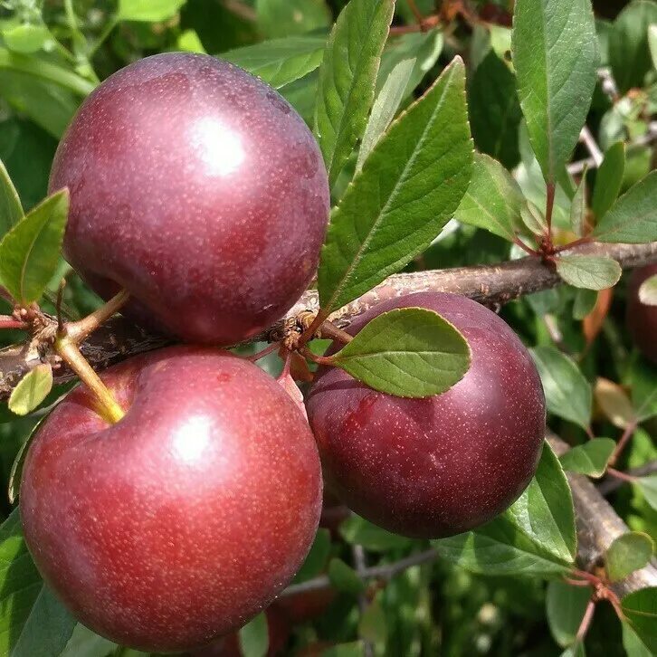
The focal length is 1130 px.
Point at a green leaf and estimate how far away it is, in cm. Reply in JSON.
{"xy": [399, 194], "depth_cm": 17.3}
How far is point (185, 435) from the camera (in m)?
0.16
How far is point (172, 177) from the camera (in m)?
0.16
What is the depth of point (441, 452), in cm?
17.5
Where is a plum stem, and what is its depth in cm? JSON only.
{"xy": [89, 378], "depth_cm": 16.1}
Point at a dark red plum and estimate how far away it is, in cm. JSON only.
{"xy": [172, 499], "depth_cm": 15.4}
